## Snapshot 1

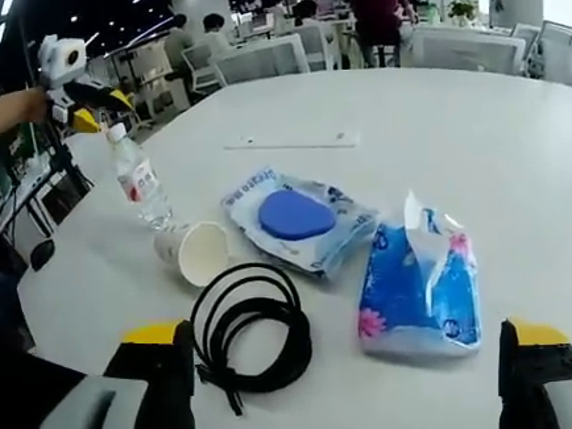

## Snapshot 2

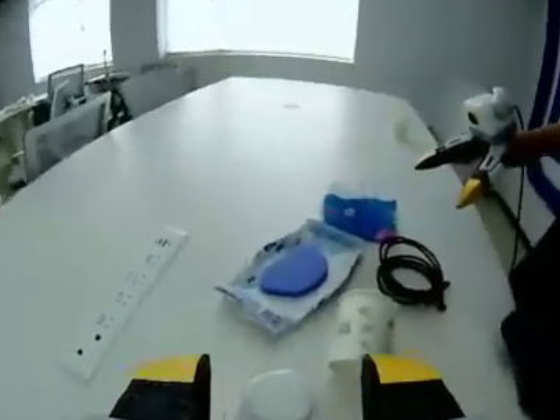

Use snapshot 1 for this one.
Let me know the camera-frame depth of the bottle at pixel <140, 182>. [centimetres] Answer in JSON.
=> {"estimate_cm": 39.1}
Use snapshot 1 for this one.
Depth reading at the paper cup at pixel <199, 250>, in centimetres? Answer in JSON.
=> {"estimate_cm": 31.8}
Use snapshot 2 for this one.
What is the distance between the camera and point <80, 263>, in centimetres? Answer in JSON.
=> {"estimate_cm": 43.1}
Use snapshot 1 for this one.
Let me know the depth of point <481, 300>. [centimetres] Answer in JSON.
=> {"estimate_cm": 21.5}
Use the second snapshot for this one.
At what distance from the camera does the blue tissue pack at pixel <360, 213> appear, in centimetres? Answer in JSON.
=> {"estimate_cm": 49.6}
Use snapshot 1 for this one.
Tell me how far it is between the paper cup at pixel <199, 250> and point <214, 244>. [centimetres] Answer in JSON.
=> {"estimate_cm": 2.1}
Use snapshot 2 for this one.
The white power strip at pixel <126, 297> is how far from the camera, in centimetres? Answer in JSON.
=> {"estimate_cm": 38.0}
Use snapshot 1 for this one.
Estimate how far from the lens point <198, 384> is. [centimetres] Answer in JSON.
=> {"estimate_cm": 23.9}
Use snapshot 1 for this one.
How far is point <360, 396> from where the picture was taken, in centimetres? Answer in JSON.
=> {"estimate_cm": 19.4}
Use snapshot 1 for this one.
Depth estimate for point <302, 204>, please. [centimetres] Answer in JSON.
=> {"estimate_cm": 37.6}
